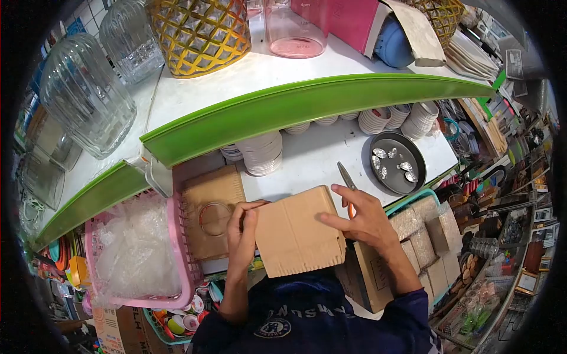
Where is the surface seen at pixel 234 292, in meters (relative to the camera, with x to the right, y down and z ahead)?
(-0.102, 0.228, 0.287)

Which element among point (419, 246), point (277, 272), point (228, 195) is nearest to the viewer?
point (277, 272)

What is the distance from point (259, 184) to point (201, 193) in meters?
0.15

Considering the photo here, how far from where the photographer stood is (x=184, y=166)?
1.462 ft

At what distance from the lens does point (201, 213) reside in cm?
38.1

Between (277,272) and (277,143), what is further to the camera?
(277,143)

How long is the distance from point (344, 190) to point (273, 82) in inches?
7.19

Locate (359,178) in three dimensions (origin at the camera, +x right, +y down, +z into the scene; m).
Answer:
(0.204, 0.010, 0.483)

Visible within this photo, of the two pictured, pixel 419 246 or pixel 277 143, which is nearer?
pixel 277 143

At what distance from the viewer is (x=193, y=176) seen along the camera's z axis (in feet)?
1.41

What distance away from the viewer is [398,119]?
0.49 metres

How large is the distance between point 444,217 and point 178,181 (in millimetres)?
810

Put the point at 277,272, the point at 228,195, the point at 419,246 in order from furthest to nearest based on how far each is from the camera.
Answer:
the point at 419,246 > the point at 228,195 > the point at 277,272

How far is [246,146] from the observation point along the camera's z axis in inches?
15.16

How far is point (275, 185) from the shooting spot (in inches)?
18.69

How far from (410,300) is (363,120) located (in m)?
0.52

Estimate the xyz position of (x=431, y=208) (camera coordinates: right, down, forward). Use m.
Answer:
(0.539, 0.122, 0.510)

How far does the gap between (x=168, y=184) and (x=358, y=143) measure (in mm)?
526

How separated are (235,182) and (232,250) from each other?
0.611 ft

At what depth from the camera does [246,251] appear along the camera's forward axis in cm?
27.2

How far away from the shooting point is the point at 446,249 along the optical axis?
38.7 centimetres

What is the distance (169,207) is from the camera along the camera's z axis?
11.97 inches
